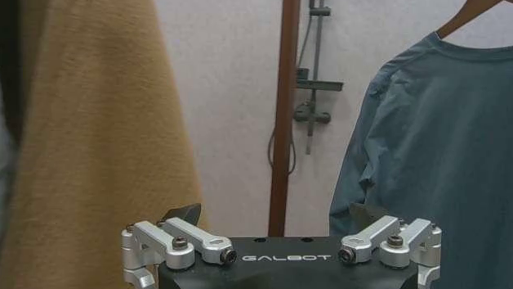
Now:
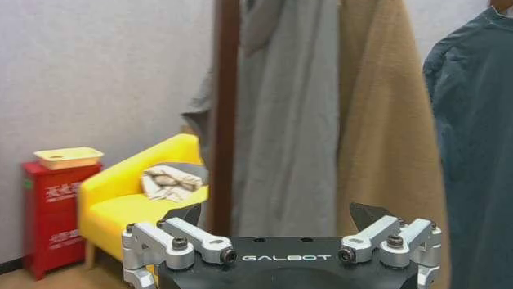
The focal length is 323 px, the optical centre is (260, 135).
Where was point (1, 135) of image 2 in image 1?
out of view
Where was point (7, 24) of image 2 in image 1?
out of view
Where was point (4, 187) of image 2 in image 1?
out of view
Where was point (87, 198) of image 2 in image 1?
out of view
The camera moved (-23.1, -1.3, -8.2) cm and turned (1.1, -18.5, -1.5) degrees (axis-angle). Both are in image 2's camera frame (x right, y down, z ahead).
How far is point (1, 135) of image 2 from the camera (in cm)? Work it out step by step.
Same point in image 1: out of view, so can't triangulate
Depth by eye ≈ 157.1 cm
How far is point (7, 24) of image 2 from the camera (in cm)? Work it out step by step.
Same point in image 1: out of view, so can't triangulate
Depth by eye ≈ 151.5 cm
